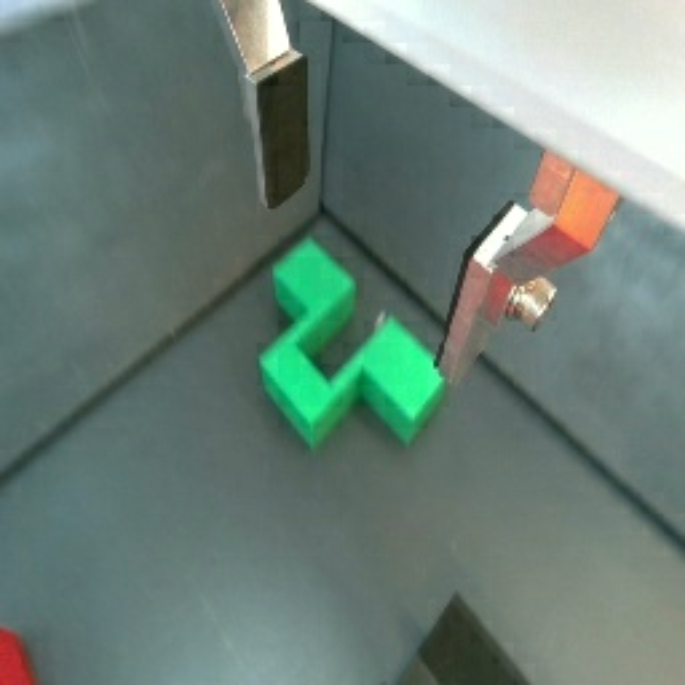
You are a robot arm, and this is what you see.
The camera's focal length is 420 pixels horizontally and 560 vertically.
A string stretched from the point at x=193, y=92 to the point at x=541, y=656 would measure 16.4 in.
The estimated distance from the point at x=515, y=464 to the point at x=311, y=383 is 6.4 in.
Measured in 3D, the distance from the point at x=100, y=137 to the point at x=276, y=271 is 6.3 in.
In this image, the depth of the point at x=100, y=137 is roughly 13.0 in.
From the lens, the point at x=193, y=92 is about 14.4 in away.
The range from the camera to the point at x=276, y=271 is 14.6 in.
